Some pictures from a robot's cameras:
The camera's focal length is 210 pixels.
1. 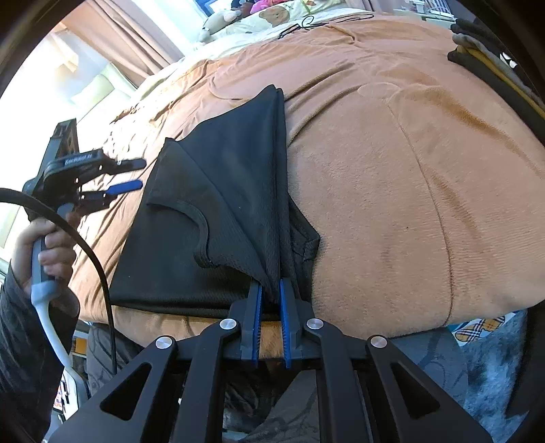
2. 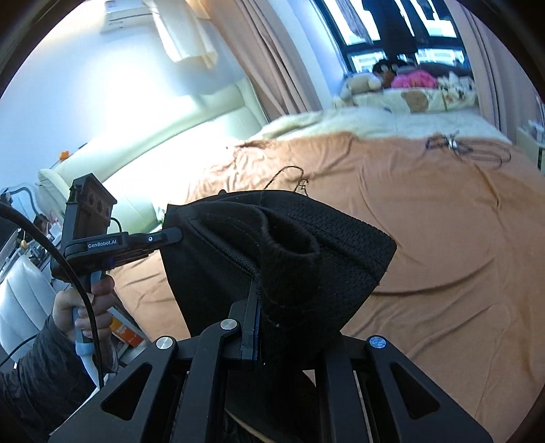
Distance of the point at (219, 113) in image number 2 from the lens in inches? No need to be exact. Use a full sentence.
From where the picture was taken, the point at (219, 113) in image number 2 is about 55in away.
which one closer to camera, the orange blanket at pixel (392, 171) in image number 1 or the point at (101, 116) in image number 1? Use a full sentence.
The nearer to the camera, of the orange blanket at pixel (392, 171) in image number 1 and the point at (101, 116) in image number 1, is the orange blanket at pixel (392, 171) in image number 1.
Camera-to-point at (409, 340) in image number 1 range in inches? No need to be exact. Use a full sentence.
Measured from the camera, the point at (409, 340) in image number 1 is 4in away.
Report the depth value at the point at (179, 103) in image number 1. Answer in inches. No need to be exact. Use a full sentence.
Measured from the camera, the point at (179, 103) in image number 1 is 22in away.
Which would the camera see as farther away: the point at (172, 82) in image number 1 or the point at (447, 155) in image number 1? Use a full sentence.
Of the pair the point at (172, 82) in image number 1 and the point at (447, 155) in image number 1, the one farther out is the point at (172, 82) in image number 1.
